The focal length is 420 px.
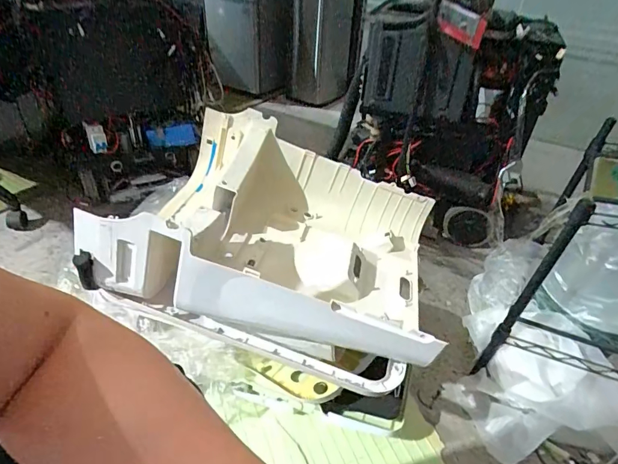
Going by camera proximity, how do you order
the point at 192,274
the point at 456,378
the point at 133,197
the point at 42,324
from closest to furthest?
the point at 42,324, the point at 192,274, the point at 456,378, the point at 133,197

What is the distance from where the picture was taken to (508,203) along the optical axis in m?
1.213

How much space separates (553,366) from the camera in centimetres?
78.0

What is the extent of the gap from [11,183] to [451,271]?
1454 millimetres

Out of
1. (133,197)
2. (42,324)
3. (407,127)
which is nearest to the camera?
(42,324)

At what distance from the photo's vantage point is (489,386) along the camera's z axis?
0.835 meters

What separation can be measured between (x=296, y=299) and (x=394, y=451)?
42.2 centimetres

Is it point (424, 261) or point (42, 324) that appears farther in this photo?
point (424, 261)

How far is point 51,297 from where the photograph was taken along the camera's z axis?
0.265 m

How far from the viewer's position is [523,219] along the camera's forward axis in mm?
1330

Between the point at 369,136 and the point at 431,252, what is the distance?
15.35 inches

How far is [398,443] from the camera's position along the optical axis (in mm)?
813

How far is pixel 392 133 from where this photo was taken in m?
1.173

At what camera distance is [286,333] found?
26.29 inches

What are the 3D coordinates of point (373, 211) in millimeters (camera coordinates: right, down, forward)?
(149, -47, 973)

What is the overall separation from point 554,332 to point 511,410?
177 mm

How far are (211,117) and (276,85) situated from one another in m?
1.821

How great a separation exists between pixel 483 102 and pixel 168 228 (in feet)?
2.804

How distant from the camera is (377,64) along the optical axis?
41.58 inches

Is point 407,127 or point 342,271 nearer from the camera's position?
point 342,271

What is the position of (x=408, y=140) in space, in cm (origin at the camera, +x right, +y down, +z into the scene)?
(27.5, -25.3, 116.2)

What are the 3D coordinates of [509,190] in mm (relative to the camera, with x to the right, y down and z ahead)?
(581, -121, 1219)
